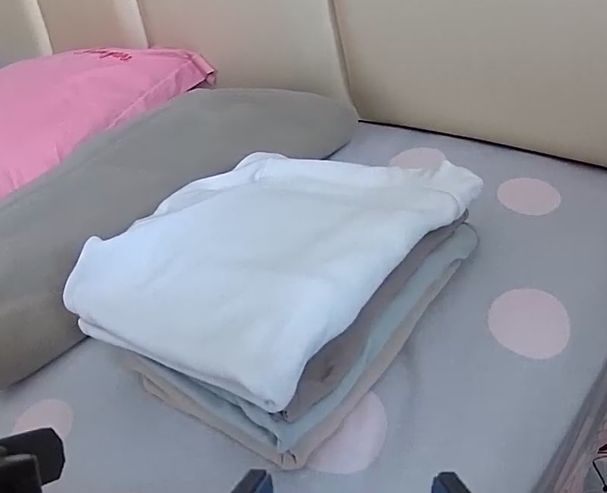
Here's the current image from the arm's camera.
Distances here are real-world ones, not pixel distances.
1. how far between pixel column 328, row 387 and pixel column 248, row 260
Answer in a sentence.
A straight line from pixel column 328, row 387 to pixel column 248, row 260 would be 4.2 inches long.
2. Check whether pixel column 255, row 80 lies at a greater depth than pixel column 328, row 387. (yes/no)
Yes
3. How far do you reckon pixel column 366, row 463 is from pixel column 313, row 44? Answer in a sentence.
In the real scene, pixel column 366, row 463 and pixel column 313, row 44 are separated by 24.3 inches, point to point.
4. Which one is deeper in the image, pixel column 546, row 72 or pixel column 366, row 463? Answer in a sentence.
In this photo, of pixel column 366, row 463 and pixel column 546, row 72, the more distant one is pixel column 546, row 72.
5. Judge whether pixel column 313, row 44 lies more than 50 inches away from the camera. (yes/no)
No
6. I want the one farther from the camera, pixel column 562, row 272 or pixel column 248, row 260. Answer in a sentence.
Between pixel column 248, row 260 and pixel column 562, row 272, the one that lies farther from the camera is pixel column 562, row 272.
